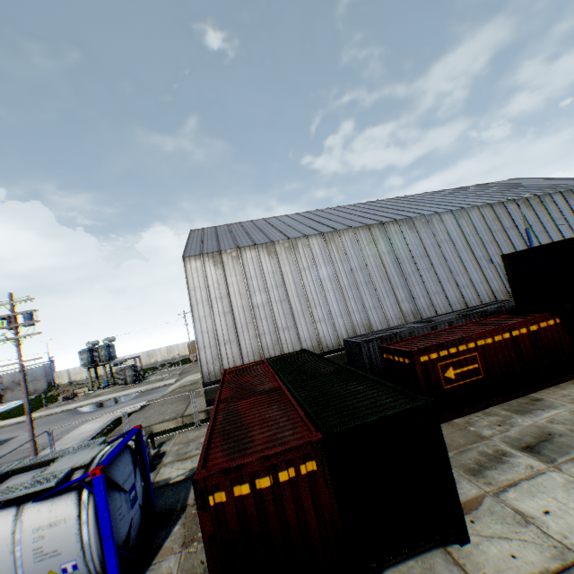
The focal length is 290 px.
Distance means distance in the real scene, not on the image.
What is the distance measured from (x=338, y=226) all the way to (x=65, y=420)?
108ft

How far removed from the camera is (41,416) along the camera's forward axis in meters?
32.9

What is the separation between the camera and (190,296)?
2144 centimetres

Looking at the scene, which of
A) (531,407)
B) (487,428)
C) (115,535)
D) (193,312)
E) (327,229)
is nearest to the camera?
(115,535)

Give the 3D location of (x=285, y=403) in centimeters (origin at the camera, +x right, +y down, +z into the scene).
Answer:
(-4, 355, 877)

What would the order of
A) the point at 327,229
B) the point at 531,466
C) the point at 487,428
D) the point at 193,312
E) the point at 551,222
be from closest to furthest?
the point at 531,466 → the point at 487,428 → the point at 193,312 → the point at 327,229 → the point at 551,222

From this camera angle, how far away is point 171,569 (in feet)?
23.4

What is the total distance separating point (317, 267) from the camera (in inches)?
923

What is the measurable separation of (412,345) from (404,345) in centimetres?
42

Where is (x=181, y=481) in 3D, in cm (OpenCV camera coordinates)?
(-416, 766, 1132)

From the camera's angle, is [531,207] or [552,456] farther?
[531,207]

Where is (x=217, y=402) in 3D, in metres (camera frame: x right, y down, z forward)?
(-2.51, 4.17, 10.38)

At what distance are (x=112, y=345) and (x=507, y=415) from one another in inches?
1937

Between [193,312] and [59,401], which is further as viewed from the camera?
[59,401]

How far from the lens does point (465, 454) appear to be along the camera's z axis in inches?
357

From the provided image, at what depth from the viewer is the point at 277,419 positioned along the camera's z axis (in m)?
7.66

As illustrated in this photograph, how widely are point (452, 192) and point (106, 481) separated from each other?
4318cm

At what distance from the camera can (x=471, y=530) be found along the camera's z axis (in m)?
6.39

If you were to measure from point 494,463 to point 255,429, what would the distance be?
7.11m

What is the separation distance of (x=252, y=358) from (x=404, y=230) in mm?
17212

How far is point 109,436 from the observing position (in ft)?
57.6

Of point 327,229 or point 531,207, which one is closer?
point 327,229

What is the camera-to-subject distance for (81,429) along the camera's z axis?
22.8 meters
